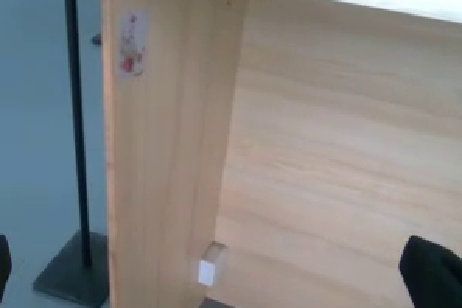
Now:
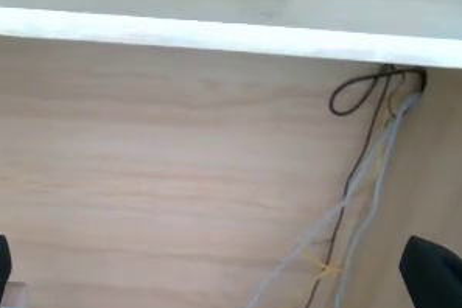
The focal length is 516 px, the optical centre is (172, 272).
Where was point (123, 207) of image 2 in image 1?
[339, 197]
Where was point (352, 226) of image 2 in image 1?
out of view
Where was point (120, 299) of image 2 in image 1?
[306, 283]
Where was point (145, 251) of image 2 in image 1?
[345, 243]
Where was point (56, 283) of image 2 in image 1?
[253, 253]
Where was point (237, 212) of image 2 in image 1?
[452, 227]
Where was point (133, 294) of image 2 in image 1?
[319, 282]
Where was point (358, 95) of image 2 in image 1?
out of view
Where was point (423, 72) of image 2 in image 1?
out of view
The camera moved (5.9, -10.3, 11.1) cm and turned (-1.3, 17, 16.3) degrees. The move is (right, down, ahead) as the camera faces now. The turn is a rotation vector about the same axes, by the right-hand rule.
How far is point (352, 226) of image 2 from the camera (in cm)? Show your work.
Match in image 1: out of view, so can't triangulate
Depth by eye ≈ 99.5 cm
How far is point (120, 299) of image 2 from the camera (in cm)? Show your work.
Match in image 1: (306, 283)
Lens distortion: small
Corrected for the turn = (306, 283) rotated by (1.3, -17, -16.3) degrees = (148, 256)
Disparity in y = 256 - 299 = -43 px
Pixels from centre = 256 - 272 = -16 px
Depth = (focal length × move down - pixels from centre × move ahead) / disparity = (516 × (-10.3) - (-16) × 11.1) / (-43) = (-5314.8 - (-177.6)) / (-43) = -5137.2 / (-43) = 119.5 cm
